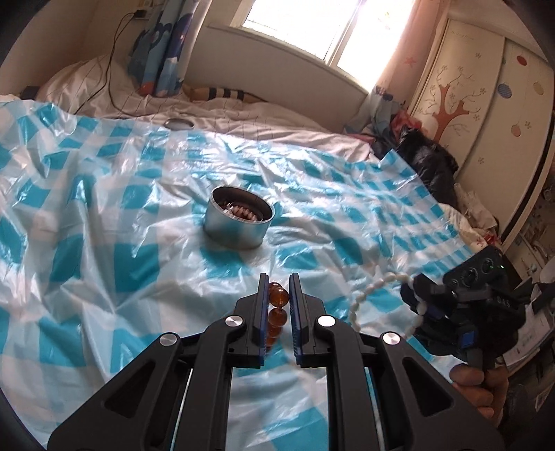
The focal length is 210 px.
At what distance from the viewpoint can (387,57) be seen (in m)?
0.975

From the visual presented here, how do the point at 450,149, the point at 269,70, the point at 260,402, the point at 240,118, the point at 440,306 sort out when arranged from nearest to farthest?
the point at 440,306, the point at 260,402, the point at 240,118, the point at 269,70, the point at 450,149

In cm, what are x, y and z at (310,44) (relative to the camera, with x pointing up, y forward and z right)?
(119.1, 101.3, 23.0)

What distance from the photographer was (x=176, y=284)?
0.637 ft

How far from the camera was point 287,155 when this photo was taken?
61.9 centimetres

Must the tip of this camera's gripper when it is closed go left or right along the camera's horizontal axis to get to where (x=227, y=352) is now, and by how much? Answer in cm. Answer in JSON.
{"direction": "left", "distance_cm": 1.7}

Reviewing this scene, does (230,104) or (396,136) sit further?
(396,136)

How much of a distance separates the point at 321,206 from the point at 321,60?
3.977 ft

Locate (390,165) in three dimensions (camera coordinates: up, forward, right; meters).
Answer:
(0.282, 0.869, 0.534)

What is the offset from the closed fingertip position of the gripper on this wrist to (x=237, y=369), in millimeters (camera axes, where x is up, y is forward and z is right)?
(-95, 29, -35)

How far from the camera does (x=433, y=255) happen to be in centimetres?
48.5

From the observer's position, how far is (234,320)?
0.264 feet

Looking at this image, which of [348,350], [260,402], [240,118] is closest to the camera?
[348,350]

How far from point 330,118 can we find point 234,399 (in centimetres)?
145.8

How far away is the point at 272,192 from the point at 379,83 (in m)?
1.256

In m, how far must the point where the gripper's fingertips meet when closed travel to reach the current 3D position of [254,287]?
0.107

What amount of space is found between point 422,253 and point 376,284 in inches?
10.56

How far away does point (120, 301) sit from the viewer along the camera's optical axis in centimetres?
17.1

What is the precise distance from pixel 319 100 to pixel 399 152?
586 millimetres

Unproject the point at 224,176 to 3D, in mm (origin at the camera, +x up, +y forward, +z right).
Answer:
(100, 412, -103)

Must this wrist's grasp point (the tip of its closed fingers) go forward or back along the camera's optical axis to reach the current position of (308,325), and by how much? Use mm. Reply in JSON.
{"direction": "back", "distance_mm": 49}

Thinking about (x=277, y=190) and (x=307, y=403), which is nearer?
(x=307, y=403)

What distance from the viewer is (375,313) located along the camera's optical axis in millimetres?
263

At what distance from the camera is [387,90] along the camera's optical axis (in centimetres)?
105.2

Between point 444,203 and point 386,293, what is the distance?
2.534 ft

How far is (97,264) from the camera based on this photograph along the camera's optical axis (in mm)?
173

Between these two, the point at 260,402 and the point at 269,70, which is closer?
the point at 260,402
